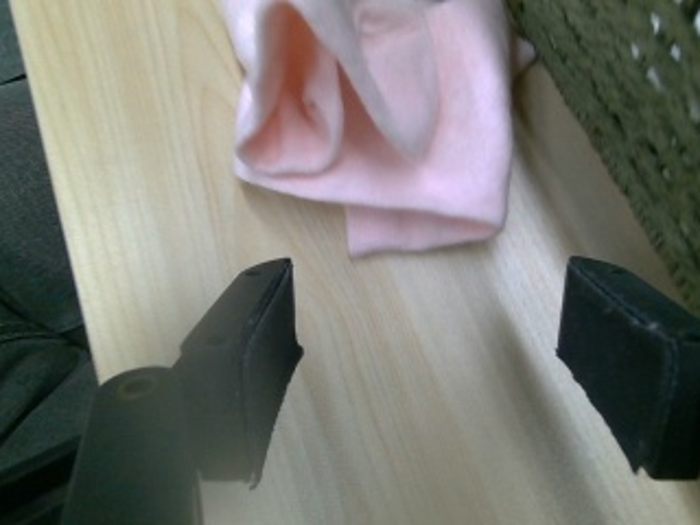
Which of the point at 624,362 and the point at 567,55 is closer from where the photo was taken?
the point at 624,362

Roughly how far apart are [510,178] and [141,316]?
0.136 m

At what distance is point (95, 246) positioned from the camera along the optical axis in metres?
0.183

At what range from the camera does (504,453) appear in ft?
0.451

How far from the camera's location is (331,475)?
0.148 meters

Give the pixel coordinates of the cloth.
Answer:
(383,121)

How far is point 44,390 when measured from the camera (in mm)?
297

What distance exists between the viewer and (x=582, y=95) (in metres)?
0.141

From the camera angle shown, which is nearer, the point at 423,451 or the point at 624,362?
the point at 624,362

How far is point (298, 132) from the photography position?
16.6cm

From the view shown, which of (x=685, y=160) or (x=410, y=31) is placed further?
(x=410, y=31)

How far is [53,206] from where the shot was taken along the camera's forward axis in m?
0.294

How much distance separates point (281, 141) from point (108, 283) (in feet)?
0.267

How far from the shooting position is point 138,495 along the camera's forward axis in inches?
2.07

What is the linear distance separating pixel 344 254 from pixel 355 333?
0.027 m

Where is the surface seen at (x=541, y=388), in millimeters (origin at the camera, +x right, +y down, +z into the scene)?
(58, 38, 139)

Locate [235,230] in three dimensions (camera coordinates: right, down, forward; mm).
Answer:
(-40, -11, 172)

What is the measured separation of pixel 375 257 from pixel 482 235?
0.036 metres
